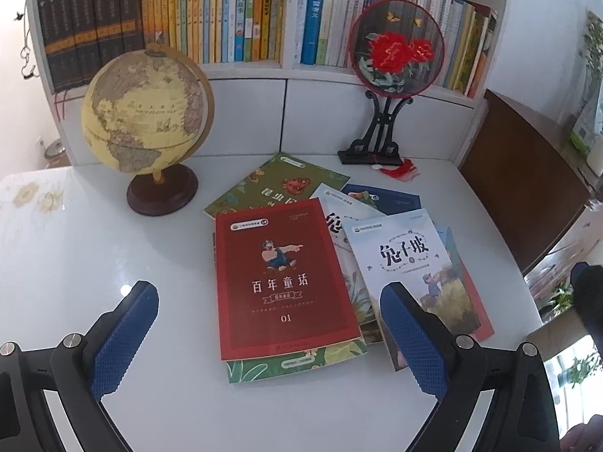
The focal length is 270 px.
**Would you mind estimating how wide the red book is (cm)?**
16.1

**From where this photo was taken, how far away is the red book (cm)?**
33.9

